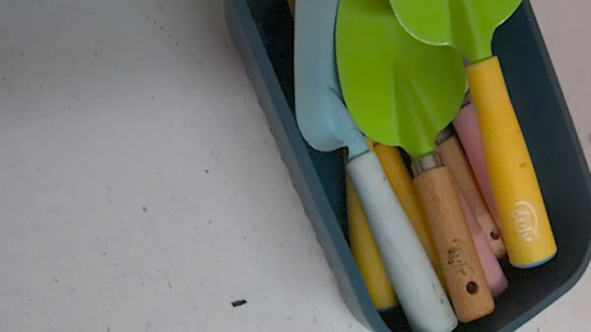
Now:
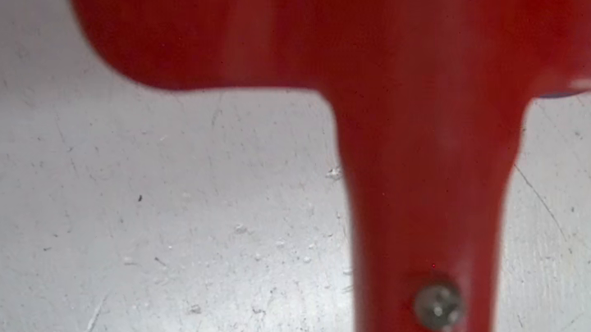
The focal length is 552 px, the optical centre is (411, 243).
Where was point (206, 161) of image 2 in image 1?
out of view
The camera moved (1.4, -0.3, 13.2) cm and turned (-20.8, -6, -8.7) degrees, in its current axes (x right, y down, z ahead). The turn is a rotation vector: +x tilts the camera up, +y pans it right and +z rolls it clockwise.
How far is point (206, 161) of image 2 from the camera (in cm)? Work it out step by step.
In image 1: out of view, so can't triangulate
Depth ≈ 18.5 cm
